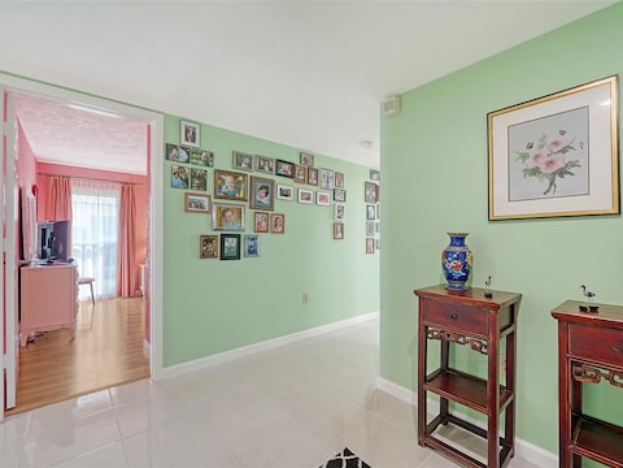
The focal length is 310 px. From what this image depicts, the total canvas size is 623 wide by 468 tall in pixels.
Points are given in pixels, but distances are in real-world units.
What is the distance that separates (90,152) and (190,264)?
10.2 ft

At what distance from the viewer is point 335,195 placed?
3932 mm

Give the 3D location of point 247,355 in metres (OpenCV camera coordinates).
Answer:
(-0.63, 1.23, 3.16)

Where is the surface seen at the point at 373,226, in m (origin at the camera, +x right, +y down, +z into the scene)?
(0.93, -0.10, 4.47)

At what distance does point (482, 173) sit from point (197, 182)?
91.8 inches

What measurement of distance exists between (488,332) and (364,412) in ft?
3.58

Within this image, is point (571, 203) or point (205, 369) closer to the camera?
point (571, 203)

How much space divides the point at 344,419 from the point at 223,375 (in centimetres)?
121

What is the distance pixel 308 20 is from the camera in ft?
5.01

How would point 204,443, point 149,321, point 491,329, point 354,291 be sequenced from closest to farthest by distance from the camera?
1. point 491,329
2. point 204,443
3. point 149,321
4. point 354,291

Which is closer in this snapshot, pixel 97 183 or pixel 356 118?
pixel 356 118

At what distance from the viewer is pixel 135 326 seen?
13.7 feet

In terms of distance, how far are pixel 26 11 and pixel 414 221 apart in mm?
2388

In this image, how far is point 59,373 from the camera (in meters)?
2.79

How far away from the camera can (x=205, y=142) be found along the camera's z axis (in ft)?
9.56

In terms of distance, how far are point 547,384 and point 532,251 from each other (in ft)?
2.28

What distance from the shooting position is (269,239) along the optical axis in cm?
336

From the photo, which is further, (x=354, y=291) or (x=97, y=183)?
(x=97, y=183)

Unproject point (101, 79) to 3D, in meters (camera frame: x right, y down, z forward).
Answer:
(-1.40, -1.04, 2.19)

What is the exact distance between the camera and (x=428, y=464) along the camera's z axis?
61.7 inches

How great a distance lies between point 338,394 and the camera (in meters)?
2.31

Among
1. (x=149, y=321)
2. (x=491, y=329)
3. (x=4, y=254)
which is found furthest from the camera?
(x=149, y=321)

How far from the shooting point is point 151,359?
268cm
